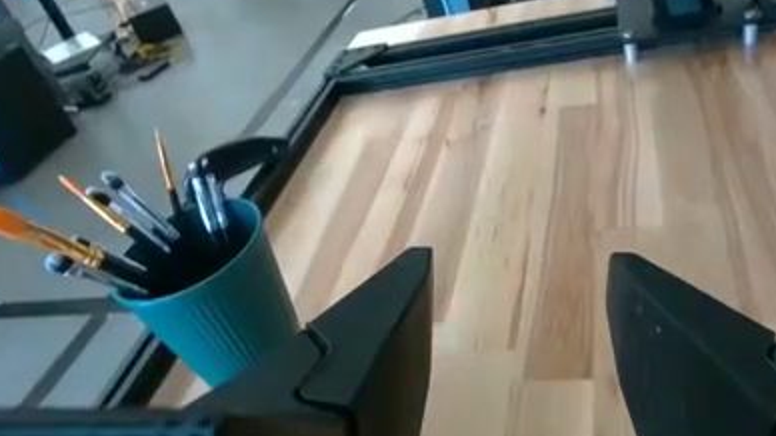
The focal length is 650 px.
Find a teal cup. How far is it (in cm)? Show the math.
Position in the image: (223, 319)
Endpoints: (167, 345), (274, 257)
Apparent size = sqrt((274 - 167)^2 + (345 - 257)^2) = 139 px
Real size: about 6.8 cm
Depth = focal length * real size / apparent size = 650 * 6.8 / 139 = 31.8 cm
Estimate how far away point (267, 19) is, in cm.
402.8
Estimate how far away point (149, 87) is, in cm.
354.6
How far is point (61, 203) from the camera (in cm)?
264.7
